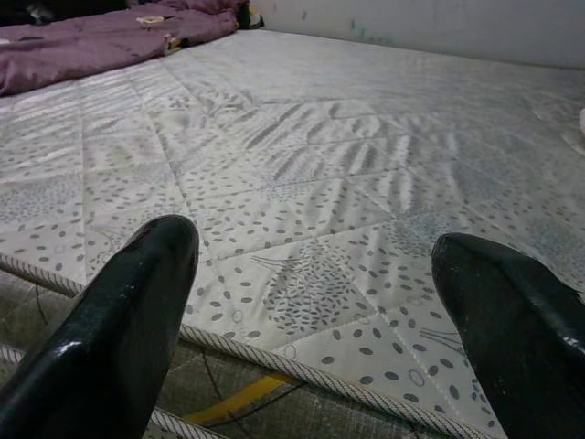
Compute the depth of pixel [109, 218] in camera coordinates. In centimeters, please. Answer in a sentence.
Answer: From the viewpoint of this photo, pixel [109, 218] is 35.8 centimeters away.
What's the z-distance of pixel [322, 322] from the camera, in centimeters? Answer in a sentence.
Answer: From the lens, pixel [322, 322] is about 26.8 centimeters away.
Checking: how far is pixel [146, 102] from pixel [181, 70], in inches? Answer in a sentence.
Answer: Measured point to point, pixel [146, 102] and pixel [181, 70] are 9.5 inches apart.
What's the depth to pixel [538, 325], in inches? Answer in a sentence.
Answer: In this image, the depth of pixel [538, 325] is roughly 2.4 inches.
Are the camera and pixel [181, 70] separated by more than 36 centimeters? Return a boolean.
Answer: true
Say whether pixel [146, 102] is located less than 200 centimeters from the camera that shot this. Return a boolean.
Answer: true
